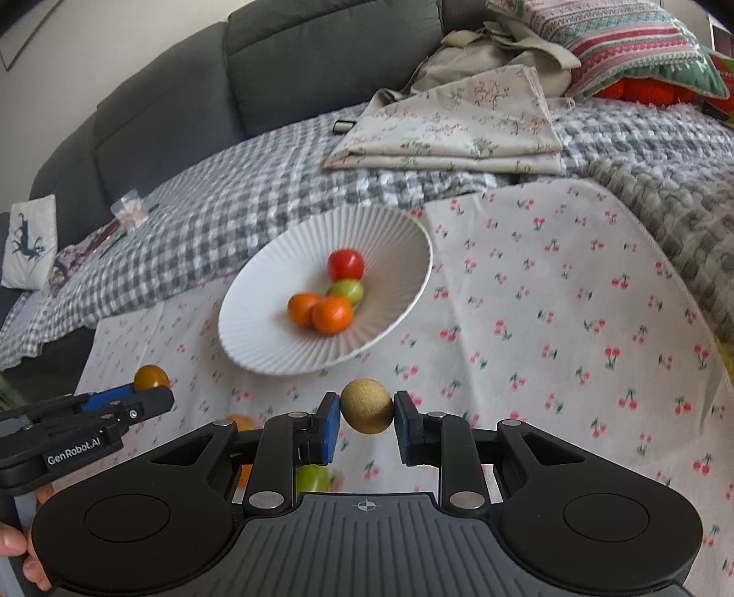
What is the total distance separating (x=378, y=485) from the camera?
209mm

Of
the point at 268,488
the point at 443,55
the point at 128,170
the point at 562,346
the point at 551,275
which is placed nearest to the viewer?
the point at 268,488

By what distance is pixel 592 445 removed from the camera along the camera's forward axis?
17.4 cm

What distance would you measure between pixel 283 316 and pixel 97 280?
46.7cm

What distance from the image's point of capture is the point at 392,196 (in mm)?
384

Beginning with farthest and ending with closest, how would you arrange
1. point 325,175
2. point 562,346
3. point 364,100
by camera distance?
point 364,100
point 325,175
point 562,346

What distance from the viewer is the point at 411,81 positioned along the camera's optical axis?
2.021 ft

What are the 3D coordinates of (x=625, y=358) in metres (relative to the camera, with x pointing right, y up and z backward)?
(0.185, -0.030, -0.195)

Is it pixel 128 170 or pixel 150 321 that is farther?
pixel 128 170

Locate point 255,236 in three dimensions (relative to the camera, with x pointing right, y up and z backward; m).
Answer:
(-0.147, 0.105, -0.421)

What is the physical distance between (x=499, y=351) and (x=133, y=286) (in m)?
0.540

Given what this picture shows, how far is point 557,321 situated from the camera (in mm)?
240

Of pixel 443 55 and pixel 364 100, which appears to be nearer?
pixel 443 55

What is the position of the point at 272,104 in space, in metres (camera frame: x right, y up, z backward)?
(-0.244, 0.543, -0.729)

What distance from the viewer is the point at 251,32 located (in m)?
0.653

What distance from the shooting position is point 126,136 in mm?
785

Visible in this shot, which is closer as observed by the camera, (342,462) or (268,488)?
(268,488)

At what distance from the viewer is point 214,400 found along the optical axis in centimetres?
30.2

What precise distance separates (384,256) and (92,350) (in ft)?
1.754

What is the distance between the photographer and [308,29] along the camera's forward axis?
24.35 inches

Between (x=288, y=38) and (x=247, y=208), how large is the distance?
591 millimetres

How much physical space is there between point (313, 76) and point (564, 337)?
797mm

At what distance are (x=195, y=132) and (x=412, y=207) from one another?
78.1 centimetres
